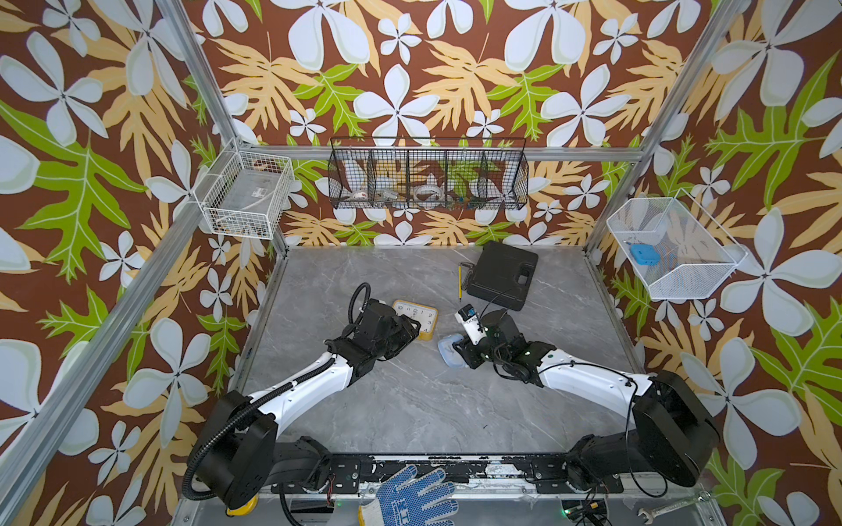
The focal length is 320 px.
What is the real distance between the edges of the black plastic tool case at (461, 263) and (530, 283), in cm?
24.9
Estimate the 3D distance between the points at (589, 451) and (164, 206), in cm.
100.5
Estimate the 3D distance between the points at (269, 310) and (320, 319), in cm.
18.8
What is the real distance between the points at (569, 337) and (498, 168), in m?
0.56
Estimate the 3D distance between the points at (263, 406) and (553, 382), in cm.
48.7
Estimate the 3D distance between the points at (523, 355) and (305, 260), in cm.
87.7
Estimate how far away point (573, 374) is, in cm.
55.1
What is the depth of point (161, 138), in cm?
67.8
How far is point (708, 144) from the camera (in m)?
0.75
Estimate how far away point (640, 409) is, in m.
0.44
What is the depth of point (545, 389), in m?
0.89
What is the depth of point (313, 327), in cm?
101.5
